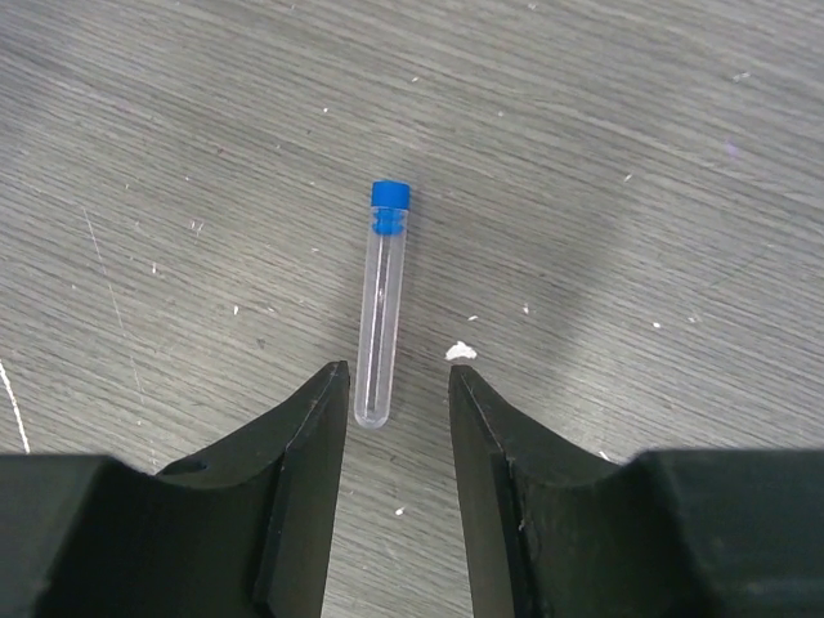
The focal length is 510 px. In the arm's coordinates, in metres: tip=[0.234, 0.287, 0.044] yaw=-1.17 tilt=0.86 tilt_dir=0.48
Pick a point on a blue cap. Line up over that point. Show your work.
Blue cap: at (390, 193)
Going straight down, the gripper lands at: (407, 363)
Offset right in the image ≈ -0.004 m
Offset up in the image ≈ 0.057 m
Image right, in the arm's axes = (cos(yaw), sin(yaw)) = (cos(-1.17), sin(-1.17)) = (0.390, -0.921)
Image up, in the arm's axes = (-sin(yaw), cos(yaw)) = (0.921, 0.390)
Move = offset right × image right + offset up × image up = -0.004 × (0.390, -0.921) + 0.057 × (0.921, 0.390) = (0.051, 0.026) m
Goal = tip + move = (0.234, 0.287) + (0.051, 0.026) = (0.285, 0.313) m
Distance to move = √(0.051² + 0.026²) = 0.057 m
Lined up before moving (within 0.02 m)? 0.057 ≥ 0.02, so no
